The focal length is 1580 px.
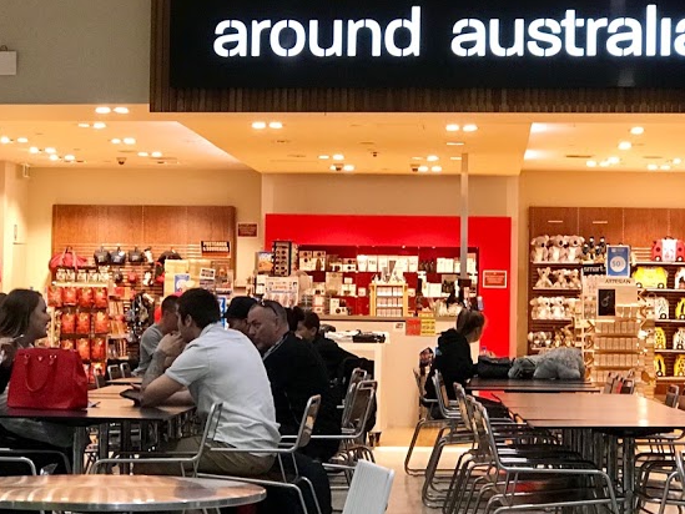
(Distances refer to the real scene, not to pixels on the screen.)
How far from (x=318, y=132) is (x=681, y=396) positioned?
19.0 ft

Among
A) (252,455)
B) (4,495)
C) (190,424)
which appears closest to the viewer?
(4,495)

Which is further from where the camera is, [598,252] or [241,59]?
[598,252]

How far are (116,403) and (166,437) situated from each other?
1.65 m

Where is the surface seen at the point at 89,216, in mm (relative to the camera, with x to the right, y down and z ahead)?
(-3319, -532, 20678)

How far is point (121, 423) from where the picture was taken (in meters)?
7.49

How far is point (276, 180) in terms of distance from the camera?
1884cm

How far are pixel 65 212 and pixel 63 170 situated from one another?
1.84 ft

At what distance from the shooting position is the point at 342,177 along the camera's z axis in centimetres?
1892

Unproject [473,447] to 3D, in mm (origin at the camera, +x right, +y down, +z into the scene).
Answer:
(703, 1021, 8473)

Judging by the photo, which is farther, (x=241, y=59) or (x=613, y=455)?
(x=241, y=59)

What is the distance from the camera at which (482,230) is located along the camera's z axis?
62.1ft

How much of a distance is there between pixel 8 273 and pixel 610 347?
8246mm

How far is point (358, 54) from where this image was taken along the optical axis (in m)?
11.0

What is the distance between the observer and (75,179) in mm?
20738

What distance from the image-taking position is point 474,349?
15917 mm

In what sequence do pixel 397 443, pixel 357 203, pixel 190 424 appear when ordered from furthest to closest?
pixel 357 203 > pixel 397 443 > pixel 190 424

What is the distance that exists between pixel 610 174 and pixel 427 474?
10879 mm

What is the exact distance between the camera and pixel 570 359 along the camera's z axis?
11.0 m

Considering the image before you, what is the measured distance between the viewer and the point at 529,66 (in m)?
10.9

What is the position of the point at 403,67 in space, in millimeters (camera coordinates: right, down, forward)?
(424, -1312, 10936)

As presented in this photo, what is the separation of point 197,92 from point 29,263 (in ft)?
33.0
